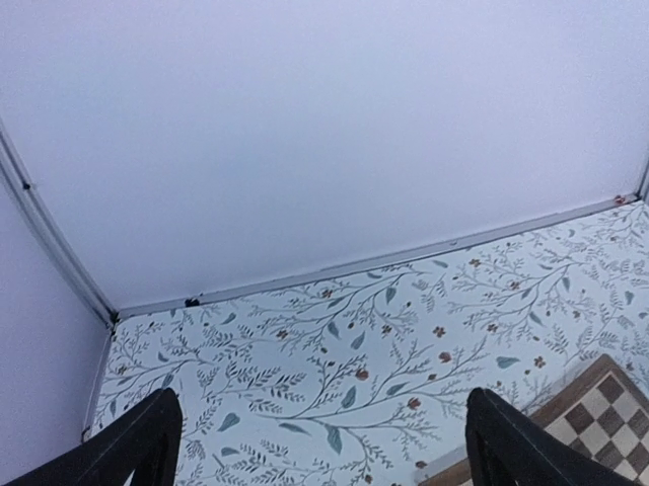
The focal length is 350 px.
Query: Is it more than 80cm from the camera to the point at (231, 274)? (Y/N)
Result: N.
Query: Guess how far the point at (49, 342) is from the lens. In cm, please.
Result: Roughly 39.4cm.
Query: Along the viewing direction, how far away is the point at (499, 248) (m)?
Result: Roughly 0.522m.
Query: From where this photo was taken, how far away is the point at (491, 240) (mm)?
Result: Roughly 542mm.
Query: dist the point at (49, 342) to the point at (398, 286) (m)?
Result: Roughly 0.542m.
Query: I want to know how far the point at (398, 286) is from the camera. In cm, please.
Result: Roughly 50.0cm.
